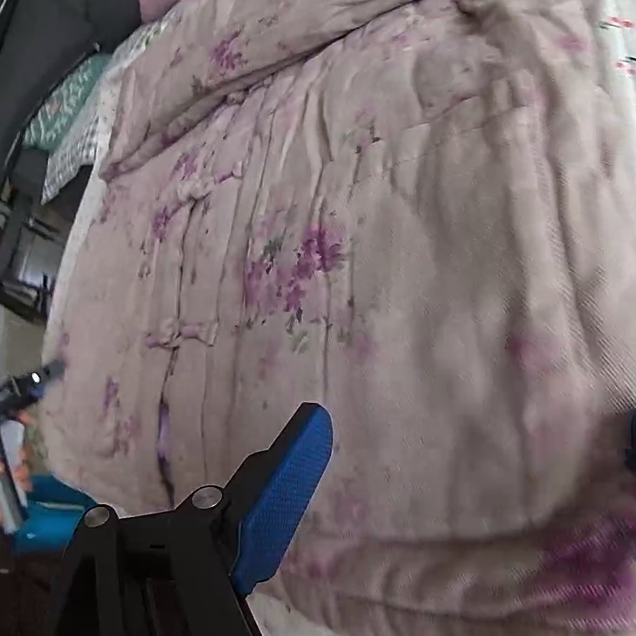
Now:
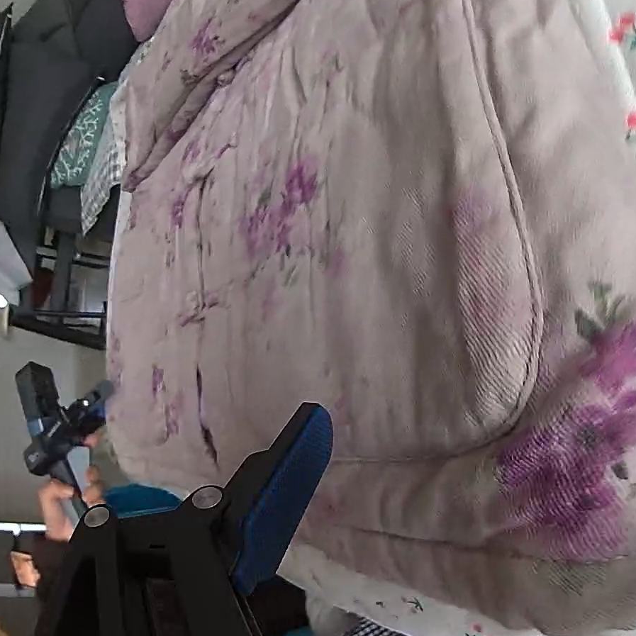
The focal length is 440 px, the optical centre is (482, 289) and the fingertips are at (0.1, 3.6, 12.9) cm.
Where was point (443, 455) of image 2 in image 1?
[475, 543]
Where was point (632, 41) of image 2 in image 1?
out of view
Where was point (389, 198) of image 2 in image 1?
[434, 302]
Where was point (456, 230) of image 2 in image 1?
[524, 364]
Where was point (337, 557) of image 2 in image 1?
[315, 617]
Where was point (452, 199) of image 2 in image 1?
[518, 334]
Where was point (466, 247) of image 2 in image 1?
[535, 382]
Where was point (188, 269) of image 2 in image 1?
[166, 291]
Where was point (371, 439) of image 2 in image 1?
[387, 521]
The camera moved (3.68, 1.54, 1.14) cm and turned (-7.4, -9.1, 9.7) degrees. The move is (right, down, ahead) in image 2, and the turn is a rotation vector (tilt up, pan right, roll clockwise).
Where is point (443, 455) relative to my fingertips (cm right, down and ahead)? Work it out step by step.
In image 1: (475, 543)
Lens distortion: noticeable, but triangulation still works here
Corrected for the turn = (475, 543) rotated by (7.4, 9.1, -9.7) degrees = (580, 468)
Disparity in x = 580 − 443 = 137 px
Pixels from centre = 580 − 482 = 98 px
Depth = (focal length × move right − pixels from centre × move ahead) / disparity = (440 × 3.68 − 98 × 1.14) / 137 = (1619.2 − 111.72) / 137 = 1507.48 / 137 = 11.0 cm
Right of the camera ≈ -1.0 cm
Down from the camera ≈ 4.4 cm
From the fingertips = (right, down, depth) − fingertips = (-1.0, 4.4, 11.0) − (0.1, 3.6, 12.9) = (-1.1, 0.8, -1.9) cm
Is that point where the fingertips would close? yes
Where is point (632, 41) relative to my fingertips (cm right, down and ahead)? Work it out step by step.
In image 1: out of view, so can't triangulate
Estimated depth ≈ 13.1 cm
Right of the camera ≈ 5.3 cm
Down from the camera ≈ -8.8 cm
From the fingertips = (right, down, depth) − fingertips = (5.3, -8.8, 13.1) − (0.1, 3.6, 12.9) = (5.2, -12.4, 0.2) cm
Is that point where the fingertips would close? no
